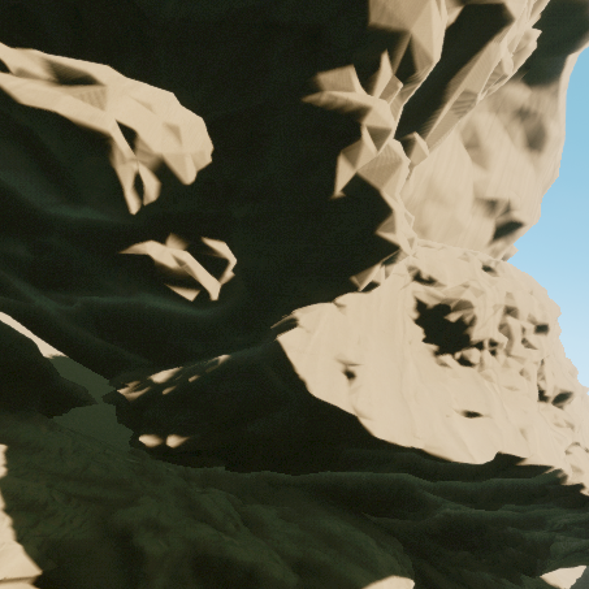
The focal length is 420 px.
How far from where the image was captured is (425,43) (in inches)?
501

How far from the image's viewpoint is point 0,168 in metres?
10.9

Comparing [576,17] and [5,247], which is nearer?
[5,247]

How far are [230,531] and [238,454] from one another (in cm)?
506

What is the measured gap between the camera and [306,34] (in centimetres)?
1151

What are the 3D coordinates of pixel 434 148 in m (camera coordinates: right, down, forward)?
(7.18, -7.48, 20.36)

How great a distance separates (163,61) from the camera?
1229 cm

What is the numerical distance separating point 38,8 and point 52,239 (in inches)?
260

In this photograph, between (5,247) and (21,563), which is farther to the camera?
(5,247)

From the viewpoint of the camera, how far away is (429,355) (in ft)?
50.8

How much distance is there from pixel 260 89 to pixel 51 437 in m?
13.8

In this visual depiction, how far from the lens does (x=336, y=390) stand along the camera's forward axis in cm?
1092

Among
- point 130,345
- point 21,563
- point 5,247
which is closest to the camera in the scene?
point 21,563

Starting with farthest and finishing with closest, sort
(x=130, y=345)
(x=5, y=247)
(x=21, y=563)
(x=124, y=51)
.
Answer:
(x=130, y=345) > (x=5, y=247) > (x=124, y=51) > (x=21, y=563)

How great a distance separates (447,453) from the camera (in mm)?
10001

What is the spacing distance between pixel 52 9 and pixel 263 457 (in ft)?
43.6

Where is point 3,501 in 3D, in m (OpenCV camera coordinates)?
(-7.36, 5.14, 11.37)

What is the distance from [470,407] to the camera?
42.0ft

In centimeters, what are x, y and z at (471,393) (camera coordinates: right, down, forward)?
(558, 303, 1341)

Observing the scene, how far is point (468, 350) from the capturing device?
1572 centimetres

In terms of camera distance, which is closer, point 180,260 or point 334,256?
point 180,260

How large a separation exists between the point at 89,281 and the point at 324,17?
1098 centimetres

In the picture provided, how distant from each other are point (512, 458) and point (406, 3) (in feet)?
44.7
